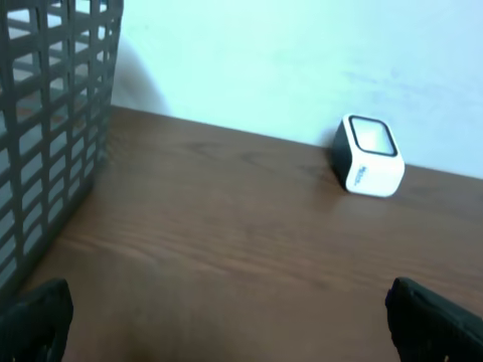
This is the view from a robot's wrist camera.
To line the gripper up with the basket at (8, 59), it should move 11.0 cm left and 5.6 cm up.
Only counting the approach direction, the basket is forward of the fingertip plane by 10.3 cm.
